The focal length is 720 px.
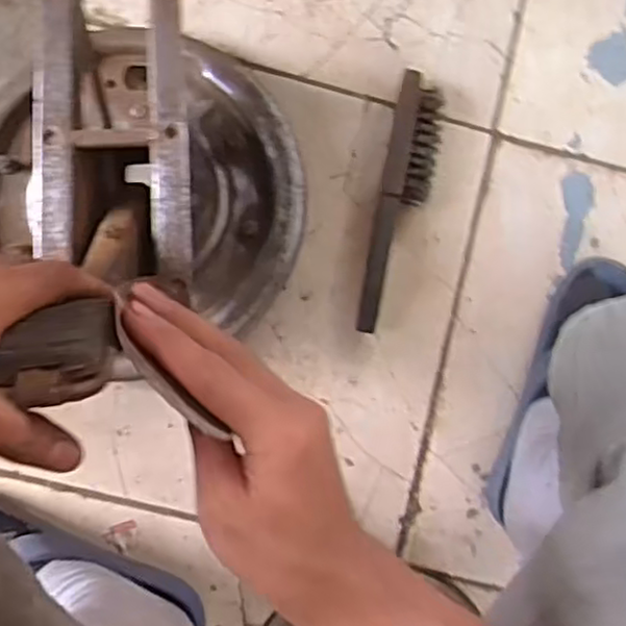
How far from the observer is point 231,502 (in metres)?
0.31

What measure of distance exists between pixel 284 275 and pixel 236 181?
0.09 meters

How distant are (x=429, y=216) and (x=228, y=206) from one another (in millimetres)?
185

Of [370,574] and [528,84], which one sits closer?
[370,574]

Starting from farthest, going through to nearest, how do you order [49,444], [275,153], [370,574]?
[275,153]
[370,574]
[49,444]

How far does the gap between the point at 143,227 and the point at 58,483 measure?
27.5 cm

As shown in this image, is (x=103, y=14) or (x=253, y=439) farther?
(x=103, y=14)

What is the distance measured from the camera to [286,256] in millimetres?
615

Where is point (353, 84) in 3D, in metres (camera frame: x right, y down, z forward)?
(0.038, -0.213, 0.652)

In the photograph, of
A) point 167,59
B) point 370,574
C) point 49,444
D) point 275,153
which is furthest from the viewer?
point 275,153

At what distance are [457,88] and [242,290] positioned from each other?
0.28 metres

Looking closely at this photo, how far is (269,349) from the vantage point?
0.66m

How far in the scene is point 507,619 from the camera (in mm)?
424

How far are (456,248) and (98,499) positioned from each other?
38.8 centimetres

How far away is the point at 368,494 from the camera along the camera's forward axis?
26.19 inches

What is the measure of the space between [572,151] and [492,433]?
27.6 cm

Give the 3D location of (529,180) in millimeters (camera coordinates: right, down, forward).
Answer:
(207, -126, 671)

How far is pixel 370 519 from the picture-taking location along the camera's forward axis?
0.67 meters

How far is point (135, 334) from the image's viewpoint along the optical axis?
0.30 meters

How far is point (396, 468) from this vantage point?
0.67 meters

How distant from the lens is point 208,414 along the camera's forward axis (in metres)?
0.30

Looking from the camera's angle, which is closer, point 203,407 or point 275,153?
point 203,407

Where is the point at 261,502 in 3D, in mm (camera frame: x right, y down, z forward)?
(-21, 77, 311)
